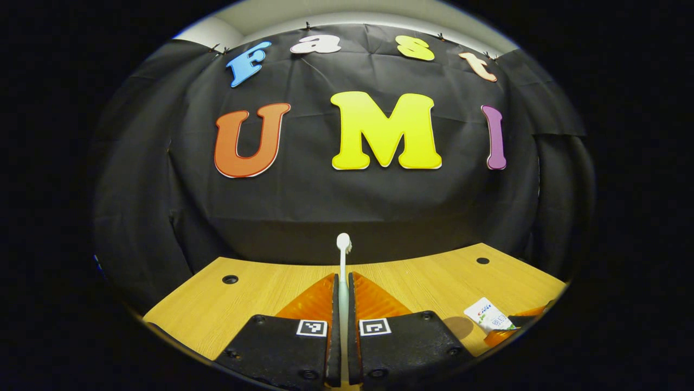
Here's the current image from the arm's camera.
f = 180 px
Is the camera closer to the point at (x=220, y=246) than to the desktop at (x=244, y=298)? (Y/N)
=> N
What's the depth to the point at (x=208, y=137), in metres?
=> 0.461 m
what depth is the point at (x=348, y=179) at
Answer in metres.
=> 0.494 m
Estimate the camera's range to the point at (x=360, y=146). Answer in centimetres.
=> 48.7 cm
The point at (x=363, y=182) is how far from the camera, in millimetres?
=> 493 mm
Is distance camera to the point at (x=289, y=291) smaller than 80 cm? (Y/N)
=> Y
